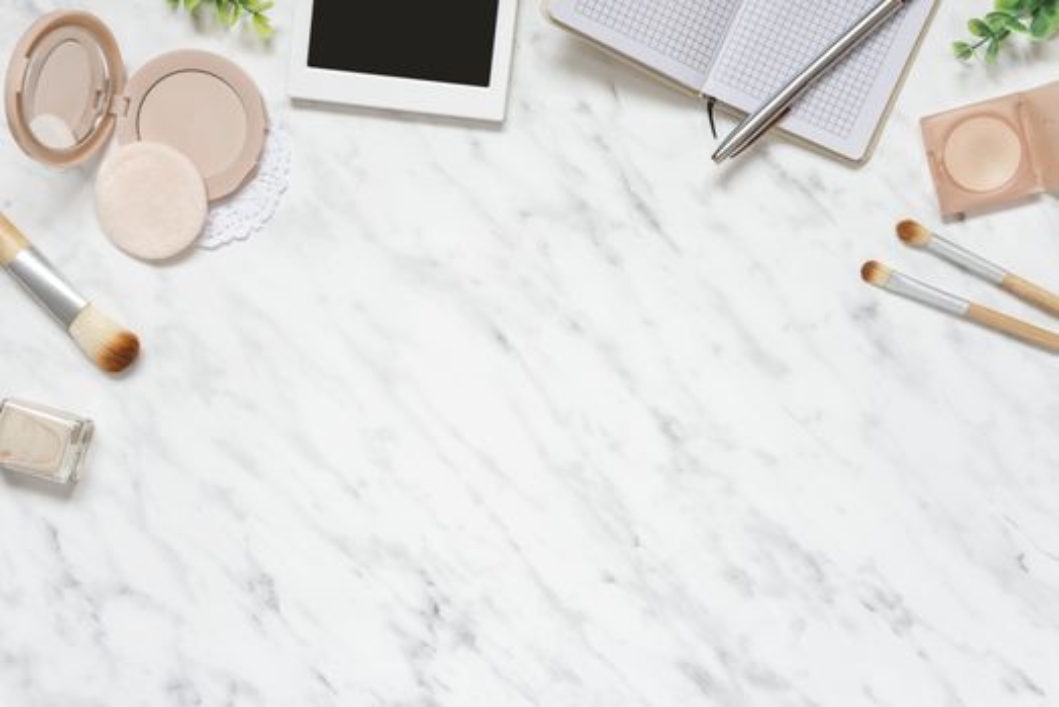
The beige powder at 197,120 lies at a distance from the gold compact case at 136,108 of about 3 cm.
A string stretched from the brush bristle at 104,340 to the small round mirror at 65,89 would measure 12 cm.
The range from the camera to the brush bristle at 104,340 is 92 cm.
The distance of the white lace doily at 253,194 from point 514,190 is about 13 cm.
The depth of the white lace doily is 93 cm.
